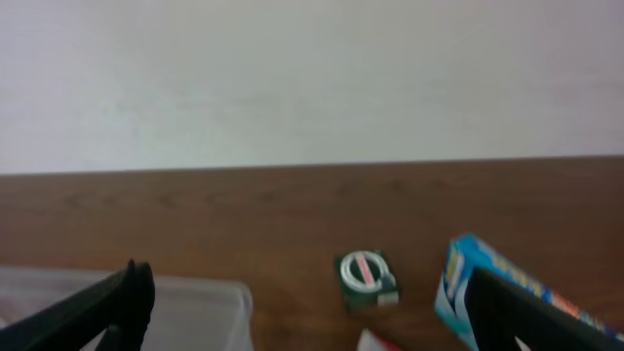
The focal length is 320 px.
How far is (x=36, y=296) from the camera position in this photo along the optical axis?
1.043 feet

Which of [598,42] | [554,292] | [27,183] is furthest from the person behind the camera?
[27,183]

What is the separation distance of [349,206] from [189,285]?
0.26 metres

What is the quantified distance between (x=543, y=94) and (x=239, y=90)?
505mm

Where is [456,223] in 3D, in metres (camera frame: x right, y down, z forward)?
(0.210, 0.070, 0.448)

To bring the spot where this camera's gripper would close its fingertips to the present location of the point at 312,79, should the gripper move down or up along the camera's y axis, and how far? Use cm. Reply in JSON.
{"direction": "up", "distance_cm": 19.5}

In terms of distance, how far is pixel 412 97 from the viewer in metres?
0.53

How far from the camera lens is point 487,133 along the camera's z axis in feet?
1.80

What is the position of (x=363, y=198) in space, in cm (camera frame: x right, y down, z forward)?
(8.8, 4.0, 51.9)

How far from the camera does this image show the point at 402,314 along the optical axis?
0.34m

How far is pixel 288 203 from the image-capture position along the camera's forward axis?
0.53 metres

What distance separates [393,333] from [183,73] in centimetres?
51.4

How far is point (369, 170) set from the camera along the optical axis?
58.6 centimetres

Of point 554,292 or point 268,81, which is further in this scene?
point 268,81

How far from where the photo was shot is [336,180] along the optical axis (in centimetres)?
57.0

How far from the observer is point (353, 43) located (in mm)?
498

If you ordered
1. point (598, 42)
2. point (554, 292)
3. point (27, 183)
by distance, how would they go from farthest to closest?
1. point (27, 183)
2. point (598, 42)
3. point (554, 292)

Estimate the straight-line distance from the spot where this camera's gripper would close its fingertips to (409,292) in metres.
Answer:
0.31

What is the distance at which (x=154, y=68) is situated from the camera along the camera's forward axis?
556 millimetres

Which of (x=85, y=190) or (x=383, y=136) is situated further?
(x=85, y=190)

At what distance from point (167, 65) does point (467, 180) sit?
552 mm

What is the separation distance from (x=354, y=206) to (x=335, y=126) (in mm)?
157

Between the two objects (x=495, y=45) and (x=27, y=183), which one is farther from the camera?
(x=27, y=183)

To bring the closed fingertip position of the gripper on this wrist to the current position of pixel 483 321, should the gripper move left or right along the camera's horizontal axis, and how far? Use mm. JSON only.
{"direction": "right", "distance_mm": 48}

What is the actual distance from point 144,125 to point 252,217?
30.5cm

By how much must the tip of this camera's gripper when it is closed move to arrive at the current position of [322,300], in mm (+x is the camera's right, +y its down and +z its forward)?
(15, 113, 274)

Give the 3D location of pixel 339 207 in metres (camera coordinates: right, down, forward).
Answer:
(0.049, 0.053, 0.506)
